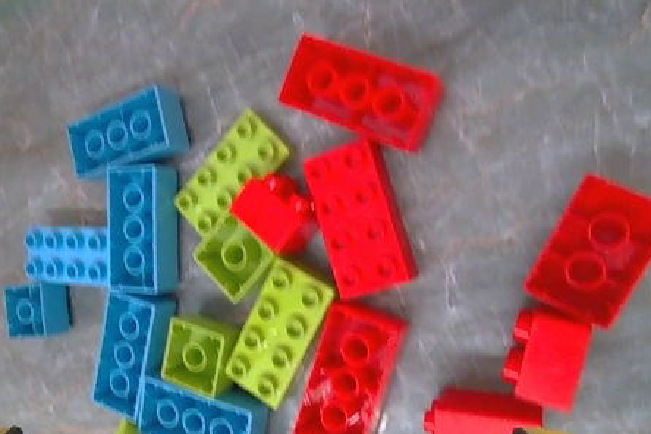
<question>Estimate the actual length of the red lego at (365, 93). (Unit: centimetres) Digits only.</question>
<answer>6.6</answer>
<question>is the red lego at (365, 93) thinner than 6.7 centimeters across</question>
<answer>Yep</answer>
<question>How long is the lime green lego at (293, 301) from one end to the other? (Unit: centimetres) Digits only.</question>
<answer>6.4</answer>
